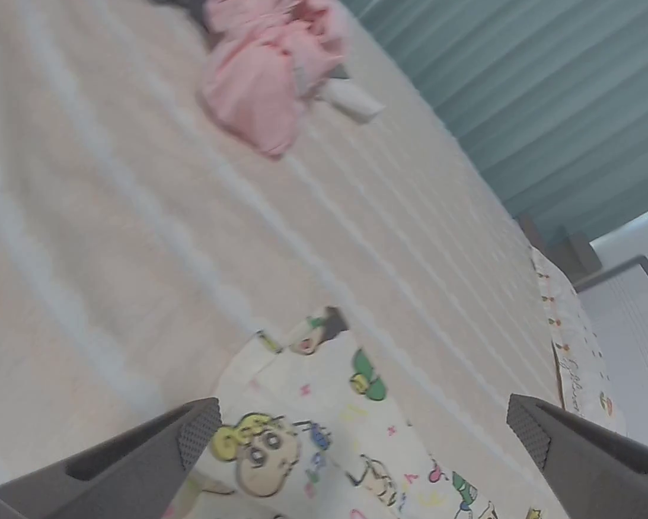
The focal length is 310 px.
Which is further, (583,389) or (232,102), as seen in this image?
(583,389)

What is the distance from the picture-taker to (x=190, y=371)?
15.6 centimetres

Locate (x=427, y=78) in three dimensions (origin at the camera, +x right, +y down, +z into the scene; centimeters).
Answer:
(44.4, -81.0, 119.4)

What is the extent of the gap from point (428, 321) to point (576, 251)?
4.835 feet

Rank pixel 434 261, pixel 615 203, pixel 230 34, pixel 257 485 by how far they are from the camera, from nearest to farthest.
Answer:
pixel 257 485 → pixel 230 34 → pixel 434 261 → pixel 615 203

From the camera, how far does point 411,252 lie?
0.375m

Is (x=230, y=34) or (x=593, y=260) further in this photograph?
(x=593, y=260)

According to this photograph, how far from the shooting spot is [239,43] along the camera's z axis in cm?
22.3

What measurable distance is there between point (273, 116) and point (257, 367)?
20.3 centimetres

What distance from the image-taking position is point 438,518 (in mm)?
200

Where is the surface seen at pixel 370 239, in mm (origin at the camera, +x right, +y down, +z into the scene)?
(50, -22, 327)

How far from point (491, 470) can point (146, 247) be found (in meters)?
0.395

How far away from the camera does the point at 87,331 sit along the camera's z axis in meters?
0.130

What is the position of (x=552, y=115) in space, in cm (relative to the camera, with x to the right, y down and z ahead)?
(100.5, -64.5, 106.0)

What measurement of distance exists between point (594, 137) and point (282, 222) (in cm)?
156.8

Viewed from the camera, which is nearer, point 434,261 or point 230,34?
point 230,34

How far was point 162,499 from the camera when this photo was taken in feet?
0.213

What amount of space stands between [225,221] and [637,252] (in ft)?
5.688

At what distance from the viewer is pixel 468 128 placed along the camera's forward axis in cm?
125.5

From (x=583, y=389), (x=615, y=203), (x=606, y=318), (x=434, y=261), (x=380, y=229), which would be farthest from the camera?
(x=615, y=203)

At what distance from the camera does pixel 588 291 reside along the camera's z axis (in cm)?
109.4

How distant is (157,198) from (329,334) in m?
0.142

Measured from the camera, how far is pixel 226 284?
195 millimetres
